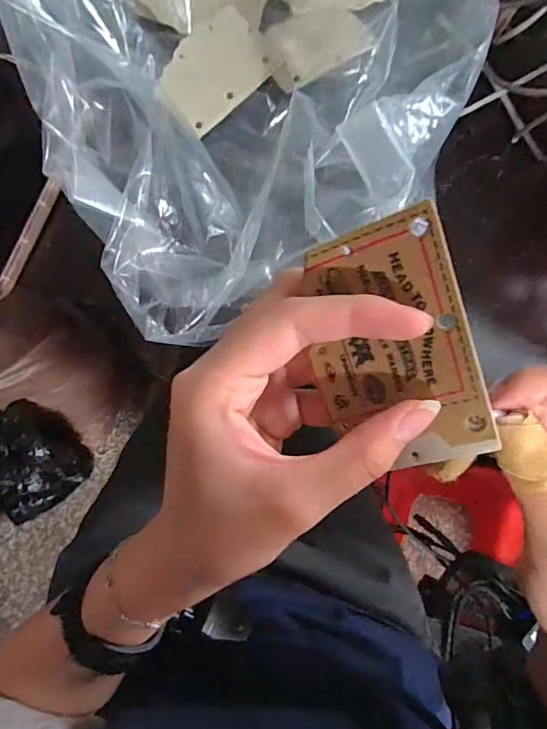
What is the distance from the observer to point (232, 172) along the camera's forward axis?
0.344m

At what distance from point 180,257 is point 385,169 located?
0.412ft

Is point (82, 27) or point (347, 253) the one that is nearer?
point (347, 253)

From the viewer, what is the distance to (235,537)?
16.2 centimetres

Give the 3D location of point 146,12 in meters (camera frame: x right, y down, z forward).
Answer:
(-0.089, -0.243, 0.365)

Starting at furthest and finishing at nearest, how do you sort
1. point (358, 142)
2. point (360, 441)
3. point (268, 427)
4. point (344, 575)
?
1. point (344, 575)
2. point (358, 142)
3. point (268, 427)
4. point (360, 441)

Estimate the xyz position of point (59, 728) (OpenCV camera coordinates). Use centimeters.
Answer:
(-12.1, 20.7, 24.8)

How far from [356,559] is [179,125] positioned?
1.280 ft

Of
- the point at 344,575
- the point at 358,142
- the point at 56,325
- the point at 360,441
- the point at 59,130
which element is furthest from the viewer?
the point at 56,325

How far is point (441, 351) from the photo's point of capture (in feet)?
0.516

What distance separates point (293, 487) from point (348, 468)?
19 mm

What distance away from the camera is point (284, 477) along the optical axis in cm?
15.6

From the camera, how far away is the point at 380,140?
0.846 ft

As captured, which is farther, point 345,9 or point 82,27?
point 345,9

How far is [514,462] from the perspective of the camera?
0.165 m

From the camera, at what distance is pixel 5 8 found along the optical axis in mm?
302

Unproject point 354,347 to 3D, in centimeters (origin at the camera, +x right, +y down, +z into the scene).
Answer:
(2.8, -0.5, 16.6)

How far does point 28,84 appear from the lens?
30.5 centimetres

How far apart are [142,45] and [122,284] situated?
0.596ft

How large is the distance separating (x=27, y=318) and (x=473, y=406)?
2.036 ft

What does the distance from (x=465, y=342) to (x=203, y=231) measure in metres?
0.198

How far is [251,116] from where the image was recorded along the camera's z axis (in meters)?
0.353
